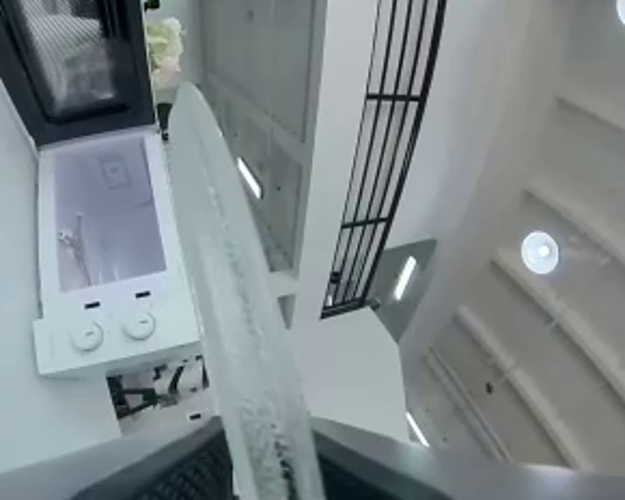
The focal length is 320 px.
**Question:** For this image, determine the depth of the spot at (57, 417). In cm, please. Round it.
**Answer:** 36

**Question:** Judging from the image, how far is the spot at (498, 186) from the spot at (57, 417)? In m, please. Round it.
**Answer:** 4.38

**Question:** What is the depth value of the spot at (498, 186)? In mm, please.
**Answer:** 3730

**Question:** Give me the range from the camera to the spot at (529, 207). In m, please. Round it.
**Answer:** 3.77

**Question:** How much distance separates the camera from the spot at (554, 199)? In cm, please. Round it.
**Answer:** 339

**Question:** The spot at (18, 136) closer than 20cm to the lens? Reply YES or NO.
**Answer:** NO

